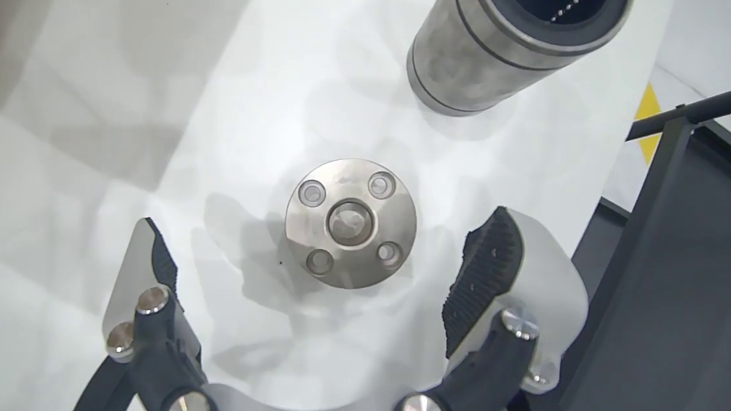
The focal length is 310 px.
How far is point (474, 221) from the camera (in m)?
0.154
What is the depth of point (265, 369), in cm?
15.8
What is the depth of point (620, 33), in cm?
14.9
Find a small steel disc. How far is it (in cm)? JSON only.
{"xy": [351, 223], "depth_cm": 13.1}
